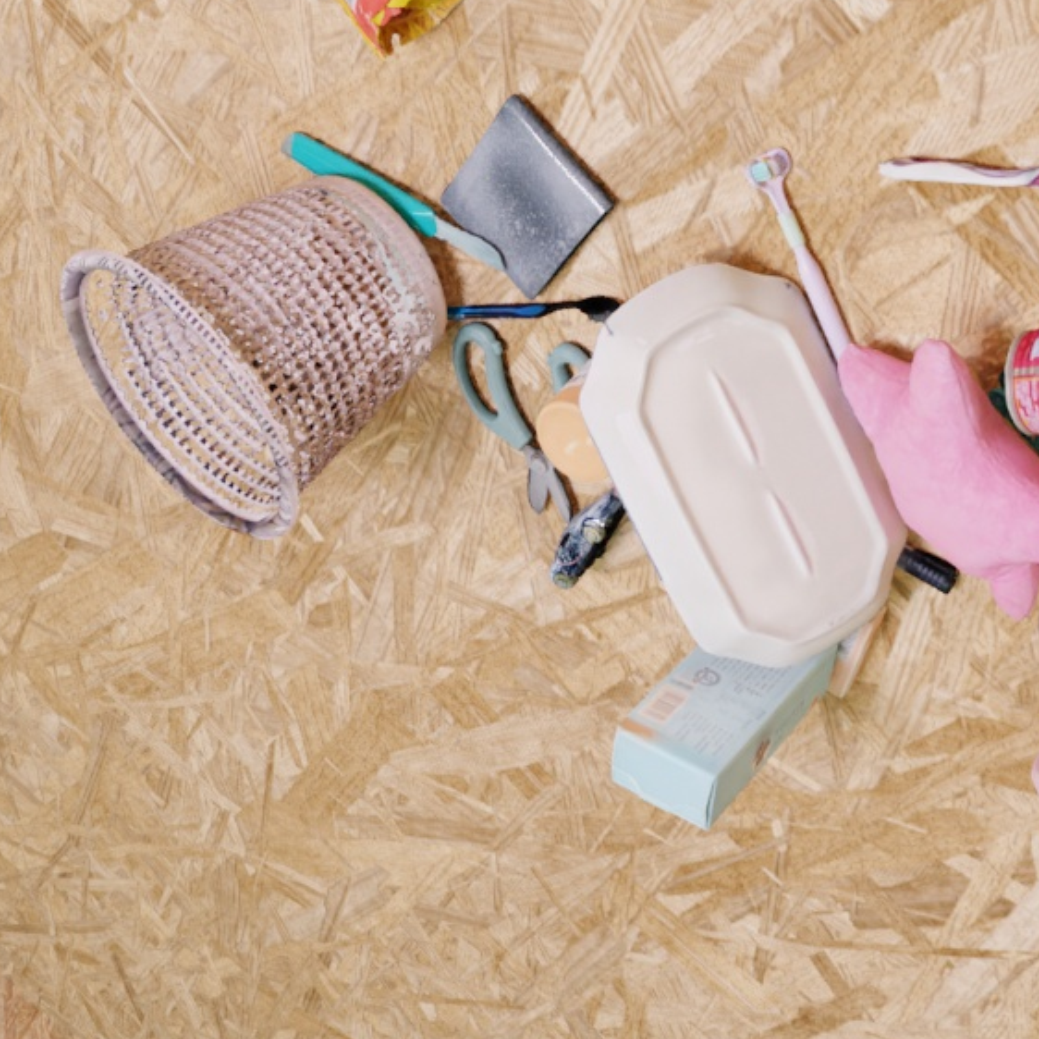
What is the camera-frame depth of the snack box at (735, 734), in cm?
111.8
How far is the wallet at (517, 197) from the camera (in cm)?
112.4
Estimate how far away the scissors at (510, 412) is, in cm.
124.0
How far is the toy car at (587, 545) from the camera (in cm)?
124.3
